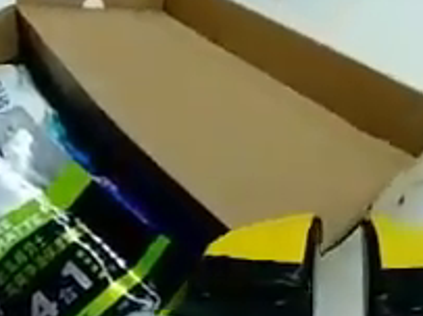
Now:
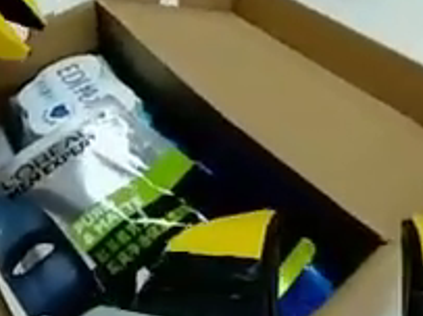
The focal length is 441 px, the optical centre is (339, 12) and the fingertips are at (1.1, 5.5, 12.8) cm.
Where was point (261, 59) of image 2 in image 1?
[190, 61]
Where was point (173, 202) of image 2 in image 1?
[70, 221]
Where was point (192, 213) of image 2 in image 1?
[86, 232]
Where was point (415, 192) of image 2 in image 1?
[338, 197]
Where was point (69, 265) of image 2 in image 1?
out of view
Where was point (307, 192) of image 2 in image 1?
[188, 204]
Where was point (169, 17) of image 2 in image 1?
[92, 21]
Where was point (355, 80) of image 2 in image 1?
[290, 81]
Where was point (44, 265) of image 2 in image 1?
out of view
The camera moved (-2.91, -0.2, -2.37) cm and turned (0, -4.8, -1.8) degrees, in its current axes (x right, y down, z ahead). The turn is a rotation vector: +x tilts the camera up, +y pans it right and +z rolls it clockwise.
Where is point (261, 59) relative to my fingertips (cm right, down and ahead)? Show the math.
Match in image 1: (190, 61)
Lens distortion: too large to triangulate
Estimated depth ≈ 33.0 cm
Right of the camera = (x - centre x) · depth / focal length = (261 - 339) · 33.0 / 441 = -5.8 cm
Down from the camera = (y - centre y) · depth / focal length = (59 - 12) · 33.0 / 441 = 3.5 cm
Offset = (right, down, depth) - fingertips = (-5.8, 3.5, 33.0) - (1.1, 5.5, 12.8) = (-6.9, -2.0, 20.2) cm
Is that point where the fingertips would close? no
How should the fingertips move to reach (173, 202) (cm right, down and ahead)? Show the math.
Match in image 1: (70, 221)
Lens distortion: too large to triangulate
Estimated depth ≈ 18.4 cm
Right of the camera ≈ -7.8 cm
Down from the camera ≈ 9.0 cm
Offset = (right, down, depth) - fingertips = (-7.8, 9.0, 18.4) - (1.1, 5.5, 12.8) = (-8.9, 3.5, 5.6) cm
Is that point where the fingertips would close? no
